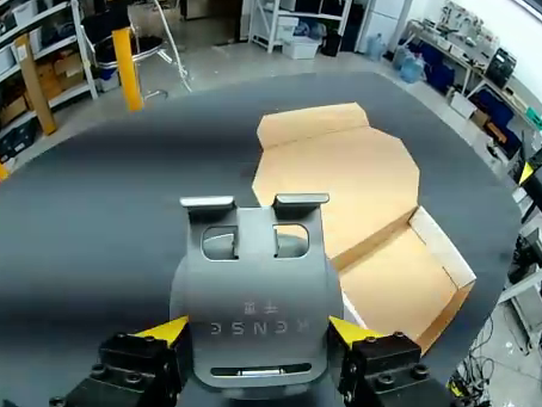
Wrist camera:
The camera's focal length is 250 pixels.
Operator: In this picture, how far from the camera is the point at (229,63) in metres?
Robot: 2.40
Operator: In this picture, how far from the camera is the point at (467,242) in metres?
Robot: 0.34
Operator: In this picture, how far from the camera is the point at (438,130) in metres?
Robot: 0.58
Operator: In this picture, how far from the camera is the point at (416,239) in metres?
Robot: 0.33
